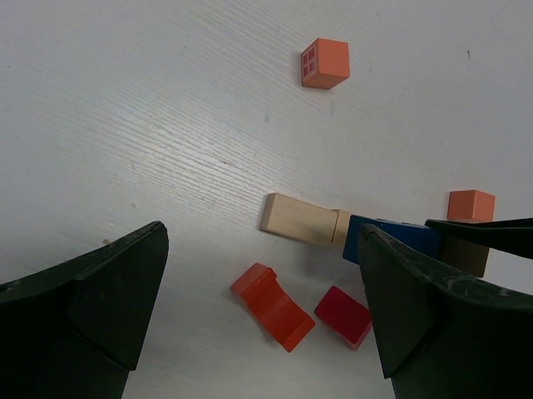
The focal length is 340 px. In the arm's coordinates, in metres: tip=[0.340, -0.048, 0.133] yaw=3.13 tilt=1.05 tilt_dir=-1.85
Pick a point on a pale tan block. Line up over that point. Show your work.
Pale tan block: pixel (292, 219)
Going straight down, the gripper lands at: (201, 229)
Gap right in the image ≈ 0.069 m
Gap up in the image ≈ 0.009 m
Image right, in the arm's axes = (cos(yaw), sin(yaw)) = (cos(3.13), sin(3.13)) = (-1.000, 0.012)
Image up, in the arm's axes = (-sin(yaw), cos(yaw)) = (-0.012, -1.000)
Move = gap right · image right + gap up · image up = 0.069 · (-1.000, 0.012) + 0.009 · (-0.012, -1.000) = (-0.069, -0.008) m
Target = tip + move = (0.340, -0.048) + (-0.069, -0.008) = (0.271, -0.056) m
Length of the move = √((-0.069)² + (-0.008)²) = 0.069 m
Lined up already (within 0.02 m)? 0.069 ≥ 0.02, so no
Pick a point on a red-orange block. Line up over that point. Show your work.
Red-orange block: pixel (281, 316)
Going straight down, the gripper lands at: (201, 229)
Gap right in the image ≈ 0.060 m
Gap up in the image ≈ -0.066 m
Image right, in the arm's axes = (cos(yaw), sin(yaw)) = (cos(3.13), sin(3.13)) = (-1.000, 0.012)
Image up, in the arm's axes = (-sin(yaw), cos(yaw)) = (-0.012, -1.000)
Move = gap right · image right + gap up · image up = 0.060 · (-1.000, 0.012) + (-0.066) · (-0.012, -1.000) = (-0.059, 0.067) m
Target = tip + move = (0.340, -0.048) + (-0.059, 0.067) = (0.281, 0.019) m
Length of the move = √((-0.059)² + 0.067²) = 0.089 m
Lined up already (within 0.02 m)? 0.089 ≥ 0.02, so no
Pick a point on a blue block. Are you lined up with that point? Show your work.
Blue block: pixel (423, 239)
Going straight down, the gripper lands at: (201, 229)
Gap right in the image ≈ 0.128 m
Gap up in the image ≈ -0.007 m
Image right, in the arm's axes = (cos(yaw), sin(yaw)) = (cos(3.13), sin(3.13)) = (-1.000, 0.012)
Image up, in the arm's axes = (-sin(yaw), cos(yaw)) = (-0.012, -1.000)
Move = gap right · image right + gap up · image up = 0.128 · (-1.000, 0.012) + (-0.007) · (-0.012, -1.000) = (-0.128, 0.009) m
Target = tip + move = (0.340, -0.048) + (-0.128, 0.009) = (0.212, -0.039) m
Length of the move = √((-0.128)² + 0.009²) = 0.128 m
Lined up (within 0.02 m)? 0.128 ≥ 0.02, so no
